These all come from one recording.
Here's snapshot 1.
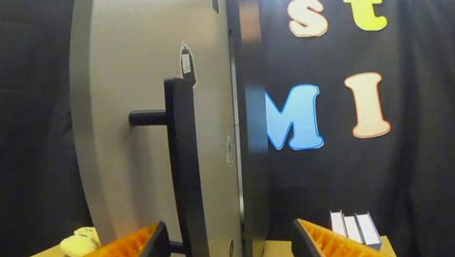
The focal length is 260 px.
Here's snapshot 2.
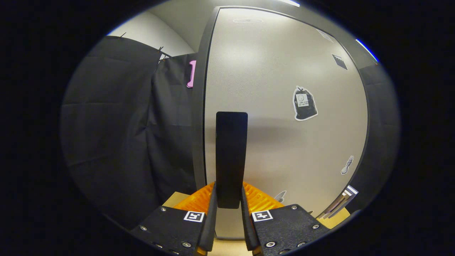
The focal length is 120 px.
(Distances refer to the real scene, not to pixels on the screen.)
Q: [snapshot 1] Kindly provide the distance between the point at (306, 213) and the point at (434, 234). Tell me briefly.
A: That's roughly 57.8 cm.
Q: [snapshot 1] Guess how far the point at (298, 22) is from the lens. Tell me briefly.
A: 104.0 cm or so.
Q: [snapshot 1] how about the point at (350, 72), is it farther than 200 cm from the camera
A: No.
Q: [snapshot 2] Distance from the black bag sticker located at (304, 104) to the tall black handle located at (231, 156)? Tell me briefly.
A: ~12.6 cm
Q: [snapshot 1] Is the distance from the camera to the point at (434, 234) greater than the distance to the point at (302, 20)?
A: No.
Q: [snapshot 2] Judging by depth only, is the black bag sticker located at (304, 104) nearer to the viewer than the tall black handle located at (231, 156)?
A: No.
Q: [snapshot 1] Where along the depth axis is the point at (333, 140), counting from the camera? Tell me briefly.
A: About 100.5 cm.
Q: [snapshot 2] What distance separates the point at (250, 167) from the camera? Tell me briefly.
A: Roughly 15.0 cm from the viewpoint.
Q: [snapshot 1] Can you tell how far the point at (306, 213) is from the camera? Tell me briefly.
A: Approximately 103.2 cm.
